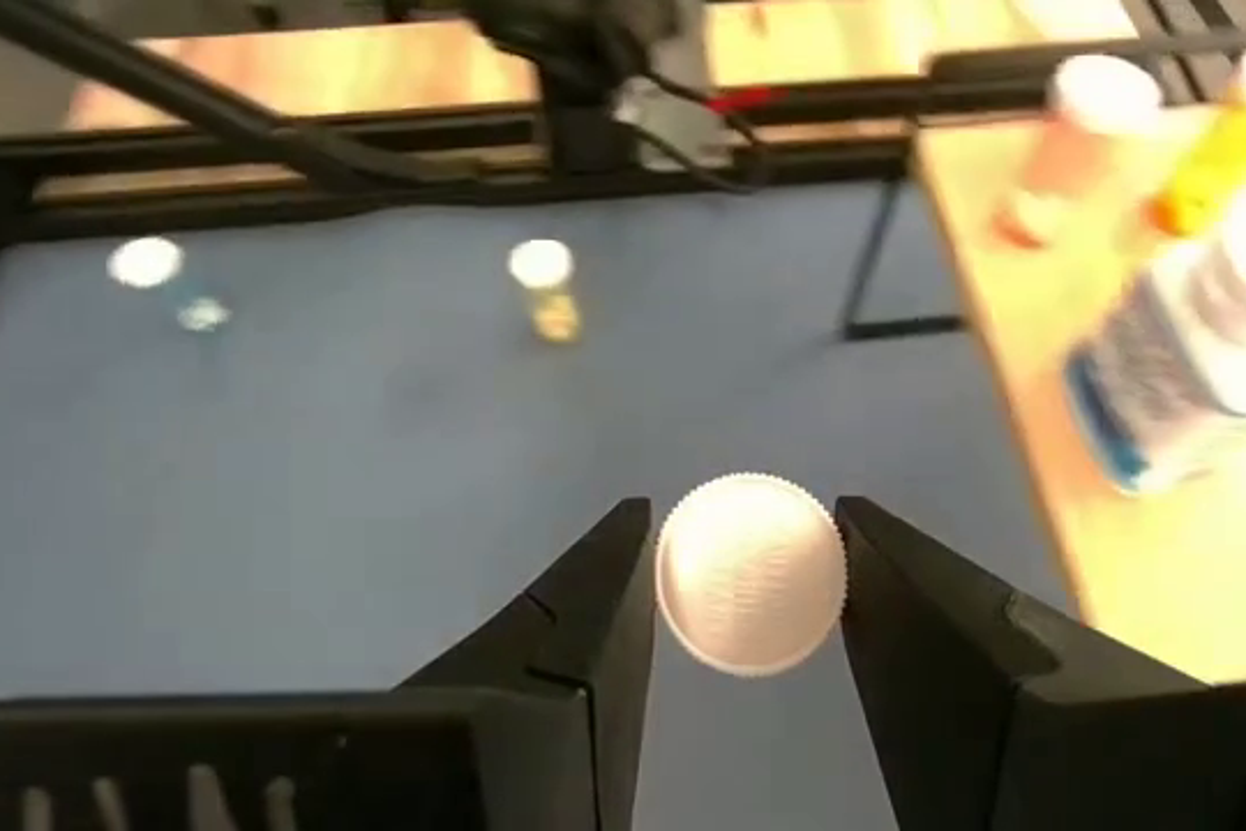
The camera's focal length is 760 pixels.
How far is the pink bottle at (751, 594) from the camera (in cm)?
9.7
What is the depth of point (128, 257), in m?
0.387
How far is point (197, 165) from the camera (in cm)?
47.6
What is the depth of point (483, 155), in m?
0.473
